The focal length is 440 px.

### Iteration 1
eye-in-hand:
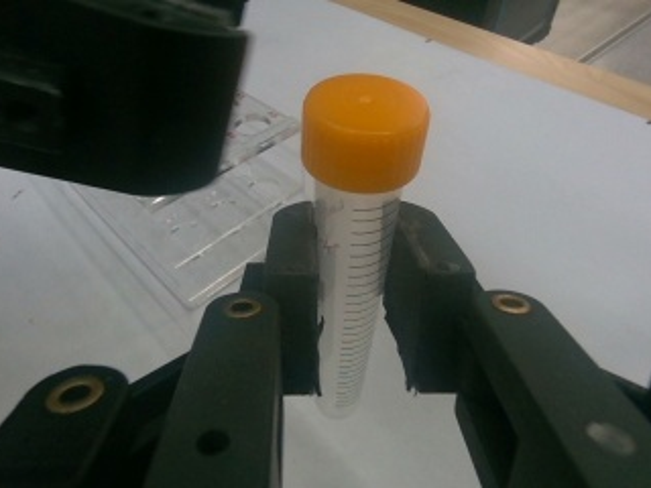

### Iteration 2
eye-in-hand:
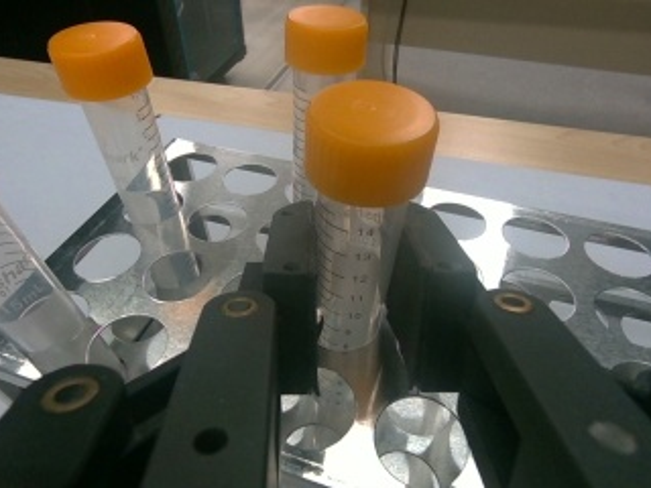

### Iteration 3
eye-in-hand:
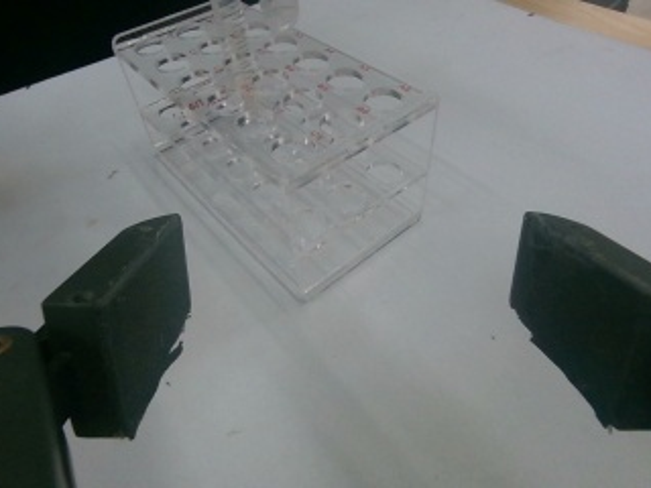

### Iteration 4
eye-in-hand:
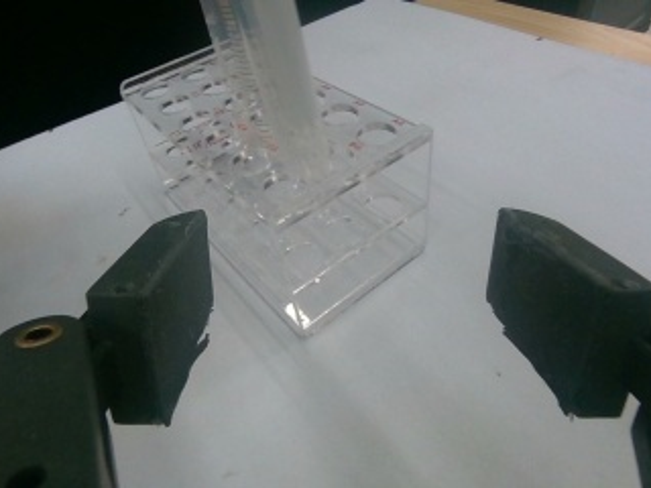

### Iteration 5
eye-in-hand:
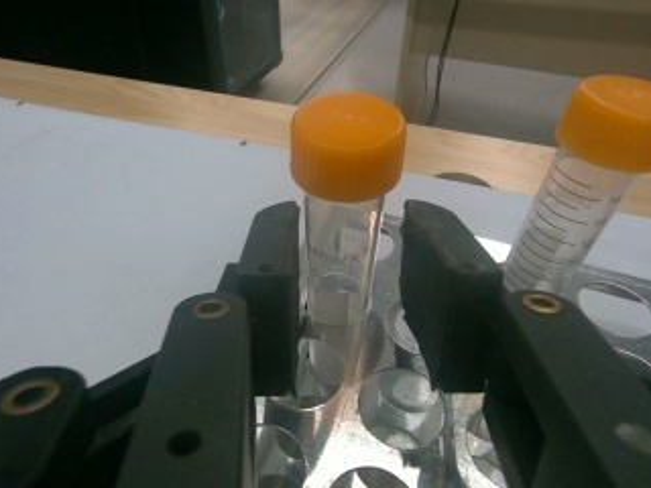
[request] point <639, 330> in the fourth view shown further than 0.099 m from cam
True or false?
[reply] false
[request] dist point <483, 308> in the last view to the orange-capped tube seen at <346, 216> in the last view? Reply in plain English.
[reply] About 0.029 m, straight-line.
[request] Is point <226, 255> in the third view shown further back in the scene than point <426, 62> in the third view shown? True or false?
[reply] false
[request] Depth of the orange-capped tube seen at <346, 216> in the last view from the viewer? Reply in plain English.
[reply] The camera is 0.084 m from the orange-capped tube seen at <346, 216> in the last view.
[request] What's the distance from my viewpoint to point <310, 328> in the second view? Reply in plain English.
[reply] I'd estimate 0.079 m.
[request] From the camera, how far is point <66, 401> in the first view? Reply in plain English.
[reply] The depth is 0.058 m.
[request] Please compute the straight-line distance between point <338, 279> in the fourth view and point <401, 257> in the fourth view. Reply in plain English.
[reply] 0.035 m or so.
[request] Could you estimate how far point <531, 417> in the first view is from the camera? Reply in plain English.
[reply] The depth is 0.054 m.
